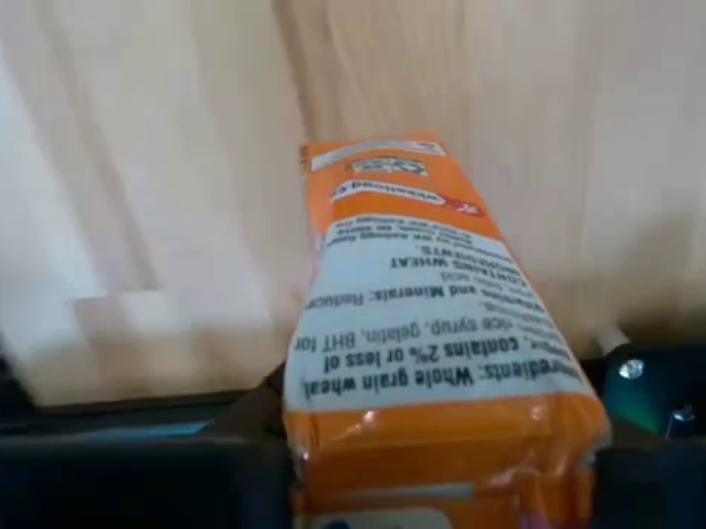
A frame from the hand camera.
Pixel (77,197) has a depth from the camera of 7.8 inches.
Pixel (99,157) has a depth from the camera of 7.4 inches.
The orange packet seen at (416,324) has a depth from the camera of 2.7 inches.
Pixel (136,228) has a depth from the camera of 8.0 inches.
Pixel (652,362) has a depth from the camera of 8.0 inches.
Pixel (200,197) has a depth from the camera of 7.7 inches.
